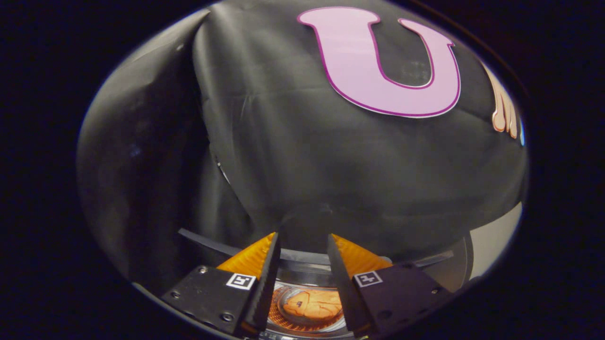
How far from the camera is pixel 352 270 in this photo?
7.7cm

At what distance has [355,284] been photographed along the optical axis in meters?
0.060

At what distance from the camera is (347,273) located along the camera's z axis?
74 mm

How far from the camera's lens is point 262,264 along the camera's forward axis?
0.285ft

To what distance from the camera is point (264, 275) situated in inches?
2.90

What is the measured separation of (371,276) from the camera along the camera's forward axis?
6.3 centimetres

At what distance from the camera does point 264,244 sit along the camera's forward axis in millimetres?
118

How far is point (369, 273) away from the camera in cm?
6.7

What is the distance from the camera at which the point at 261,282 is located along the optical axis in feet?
0.218
